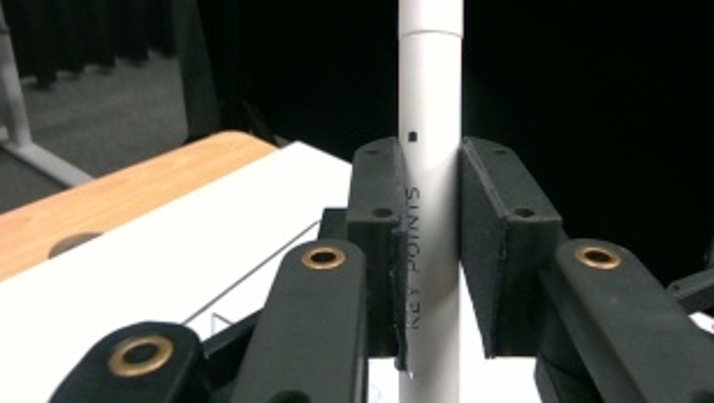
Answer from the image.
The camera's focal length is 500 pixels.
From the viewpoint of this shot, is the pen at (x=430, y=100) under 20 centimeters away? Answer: yes
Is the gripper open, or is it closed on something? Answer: It is closed on a white, pen-like cylinder.
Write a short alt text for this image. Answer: Black robot gripper holding a white pen-like cylinder over a table with a white surface.
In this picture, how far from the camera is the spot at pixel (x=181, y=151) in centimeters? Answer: approx. 54.8 centimeters
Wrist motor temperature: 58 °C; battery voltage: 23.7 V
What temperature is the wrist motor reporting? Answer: 58 °C
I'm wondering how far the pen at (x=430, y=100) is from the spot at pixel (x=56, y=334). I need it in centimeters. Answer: approx. 30.5 centimeters
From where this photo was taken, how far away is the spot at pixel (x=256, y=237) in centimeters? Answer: approx. 41.6 centimeters
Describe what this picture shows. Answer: Two black gripper jaws hold an upright white cylinder with black lettering, above a white surface on a wooden table with a dark background behind.
